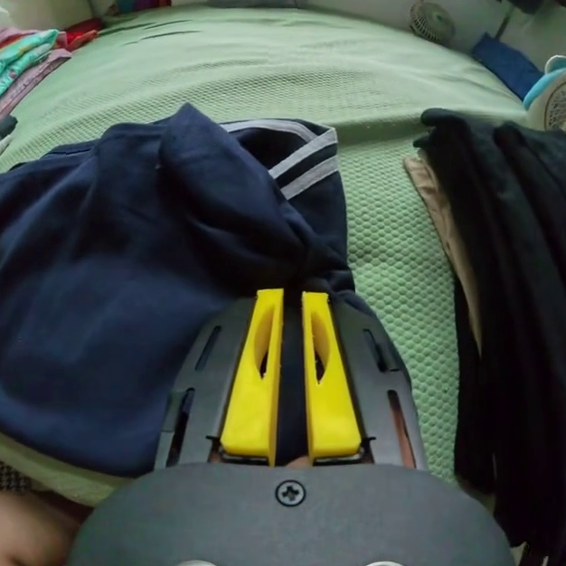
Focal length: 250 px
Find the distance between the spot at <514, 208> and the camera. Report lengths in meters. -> 0.111 m
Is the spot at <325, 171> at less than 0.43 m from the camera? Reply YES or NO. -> YES
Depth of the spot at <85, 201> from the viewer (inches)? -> 6.1 in
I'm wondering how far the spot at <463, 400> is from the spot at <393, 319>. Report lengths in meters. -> 0.080 m
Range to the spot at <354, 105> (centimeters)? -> 27.6 cm
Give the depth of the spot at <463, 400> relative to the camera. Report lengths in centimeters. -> 13.6 cm
